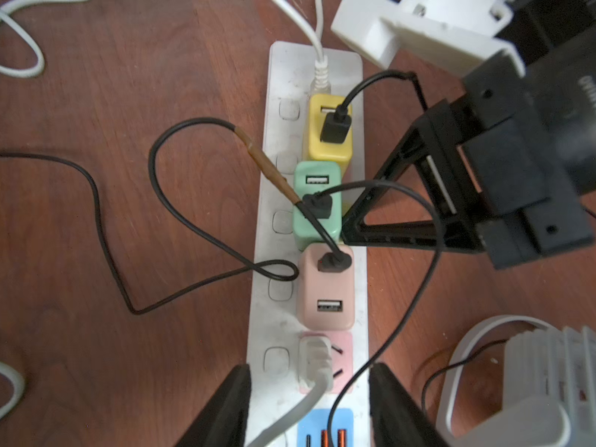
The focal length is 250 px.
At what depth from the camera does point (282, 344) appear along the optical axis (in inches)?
6.27

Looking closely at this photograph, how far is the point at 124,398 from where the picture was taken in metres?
0.172

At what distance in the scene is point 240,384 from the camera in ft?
0.268

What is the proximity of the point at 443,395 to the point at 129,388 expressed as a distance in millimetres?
221

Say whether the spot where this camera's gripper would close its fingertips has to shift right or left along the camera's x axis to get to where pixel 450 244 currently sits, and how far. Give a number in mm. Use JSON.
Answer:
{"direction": "right", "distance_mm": 68}

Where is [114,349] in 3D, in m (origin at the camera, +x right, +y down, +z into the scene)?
(-0.124, 0.080, 0.178)

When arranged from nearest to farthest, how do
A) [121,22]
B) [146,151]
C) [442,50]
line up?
1. [442,50]
2. [146,151]
3. [121,22]

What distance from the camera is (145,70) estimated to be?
0.734ft

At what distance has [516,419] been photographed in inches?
4.81

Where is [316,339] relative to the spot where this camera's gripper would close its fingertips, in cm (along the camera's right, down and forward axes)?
(0.5, 1.6, 6.0)

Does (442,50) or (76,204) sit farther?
(76,204)

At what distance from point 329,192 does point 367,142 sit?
0.125 metres

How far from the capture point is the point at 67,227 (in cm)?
19.2

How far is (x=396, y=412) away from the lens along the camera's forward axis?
0.215 ft

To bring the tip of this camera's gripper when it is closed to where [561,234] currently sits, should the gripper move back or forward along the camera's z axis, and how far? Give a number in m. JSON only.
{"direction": "back", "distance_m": 0.021}

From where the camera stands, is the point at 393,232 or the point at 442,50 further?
the point at 393,232

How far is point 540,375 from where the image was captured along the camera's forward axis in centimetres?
12.7

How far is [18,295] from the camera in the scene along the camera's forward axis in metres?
0.181

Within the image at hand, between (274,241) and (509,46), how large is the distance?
152mm

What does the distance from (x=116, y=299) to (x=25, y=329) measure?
55mm

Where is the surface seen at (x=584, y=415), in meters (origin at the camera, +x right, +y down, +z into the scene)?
(0.131, 0.082, 0.104)

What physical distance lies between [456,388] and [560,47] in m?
0.196

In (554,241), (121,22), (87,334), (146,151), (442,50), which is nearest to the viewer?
(554,241)

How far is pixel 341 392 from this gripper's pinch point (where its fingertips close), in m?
0.075

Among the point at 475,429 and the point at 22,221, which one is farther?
the point at 22,221

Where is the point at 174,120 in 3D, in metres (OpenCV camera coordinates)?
(-0.102, -0.080, 0.216)

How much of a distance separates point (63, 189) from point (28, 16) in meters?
0.150
